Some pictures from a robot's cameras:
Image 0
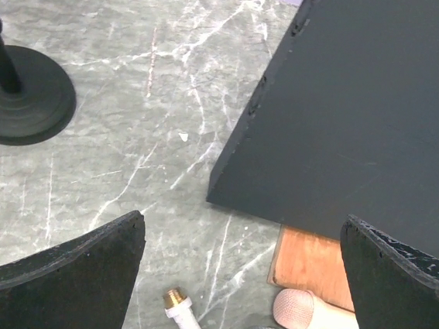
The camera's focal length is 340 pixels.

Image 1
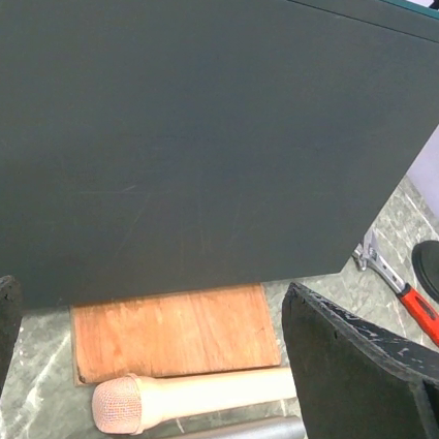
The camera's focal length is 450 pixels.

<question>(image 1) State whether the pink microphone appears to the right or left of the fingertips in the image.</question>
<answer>left</answer>
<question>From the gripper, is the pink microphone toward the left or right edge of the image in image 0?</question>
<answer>right</answer>
